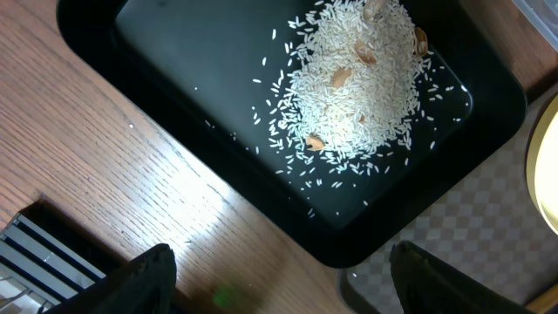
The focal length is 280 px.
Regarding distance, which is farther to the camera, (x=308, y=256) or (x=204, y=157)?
(x=308, y=256)

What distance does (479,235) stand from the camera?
0.859 ft

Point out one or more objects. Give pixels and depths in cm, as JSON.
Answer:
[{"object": "rice", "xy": [357, 87], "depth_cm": 21.7}, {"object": "black tray", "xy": [174, 71], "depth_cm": 21.6}]

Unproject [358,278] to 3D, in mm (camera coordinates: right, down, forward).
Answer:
(75, 117, 273)

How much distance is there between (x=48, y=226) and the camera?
0.790ft

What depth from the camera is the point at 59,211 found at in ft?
0.82

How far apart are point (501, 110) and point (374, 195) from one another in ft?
0.37

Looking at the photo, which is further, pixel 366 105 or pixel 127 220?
pixel 127 220

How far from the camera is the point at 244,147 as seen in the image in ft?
0.77

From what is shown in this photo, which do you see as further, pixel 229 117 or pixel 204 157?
pixel 229 117

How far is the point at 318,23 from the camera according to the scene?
20.6 centimetres

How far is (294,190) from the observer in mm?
245

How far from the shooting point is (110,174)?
0.791 feet

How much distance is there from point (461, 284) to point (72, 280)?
0.30 m

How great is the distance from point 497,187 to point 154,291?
0.927 feet

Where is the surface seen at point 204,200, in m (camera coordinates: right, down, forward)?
(-0.068, 0.038, 0.251)

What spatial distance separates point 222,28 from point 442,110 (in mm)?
183

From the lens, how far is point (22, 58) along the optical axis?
0.699ft
